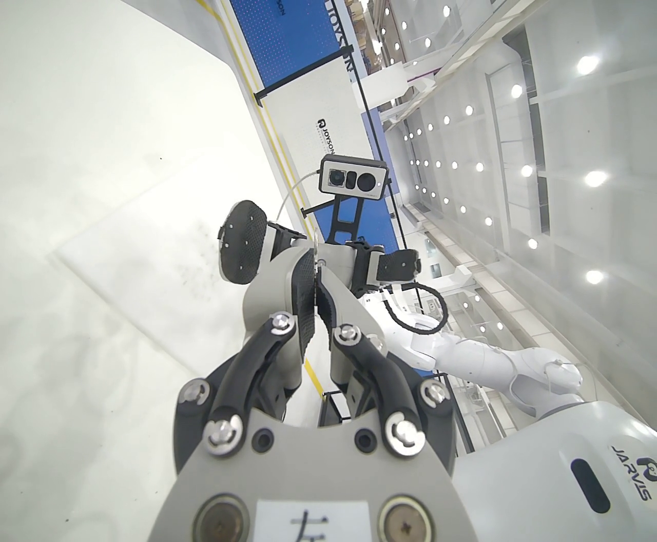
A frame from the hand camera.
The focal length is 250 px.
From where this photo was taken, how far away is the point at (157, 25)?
~0.334 m.

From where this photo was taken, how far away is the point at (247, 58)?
~2.540 m.

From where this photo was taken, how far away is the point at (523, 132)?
~3.842 m.

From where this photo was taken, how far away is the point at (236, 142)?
~0.503 m.

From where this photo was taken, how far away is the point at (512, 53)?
~3.479 m.

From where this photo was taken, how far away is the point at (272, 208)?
~0.602 m.

